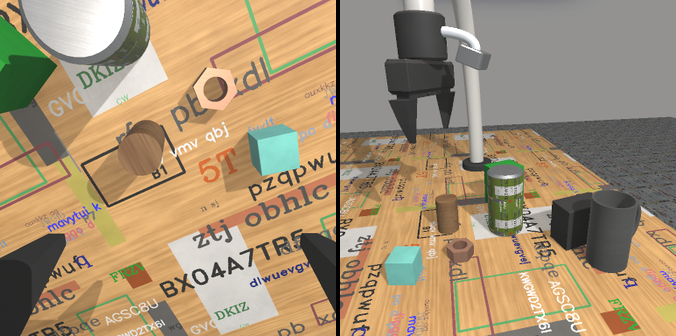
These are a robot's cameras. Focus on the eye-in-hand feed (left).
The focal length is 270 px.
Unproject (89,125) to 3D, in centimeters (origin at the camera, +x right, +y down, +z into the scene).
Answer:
(-8.6, -4.7, 30.1)

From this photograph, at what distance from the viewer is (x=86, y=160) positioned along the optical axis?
31.5 centimetres

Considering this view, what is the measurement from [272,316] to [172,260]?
17.9 centimetres

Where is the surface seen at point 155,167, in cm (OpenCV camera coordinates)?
(-1.1, -0.1, 24.5)

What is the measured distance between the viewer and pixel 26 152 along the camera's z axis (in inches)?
12.34

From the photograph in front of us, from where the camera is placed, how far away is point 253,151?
0.287 metres

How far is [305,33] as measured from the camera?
262 mm

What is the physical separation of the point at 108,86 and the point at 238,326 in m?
0.383

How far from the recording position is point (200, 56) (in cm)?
27.3

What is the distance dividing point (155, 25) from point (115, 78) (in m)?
0.065

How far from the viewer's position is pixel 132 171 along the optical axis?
9.75 inches

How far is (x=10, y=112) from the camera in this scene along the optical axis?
29.8 cm

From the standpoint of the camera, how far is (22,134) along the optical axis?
0.307 m

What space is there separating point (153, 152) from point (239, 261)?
0.213 m

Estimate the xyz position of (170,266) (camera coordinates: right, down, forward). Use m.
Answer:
(0.004, 0.134, 0.364)

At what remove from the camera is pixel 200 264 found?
0.362m
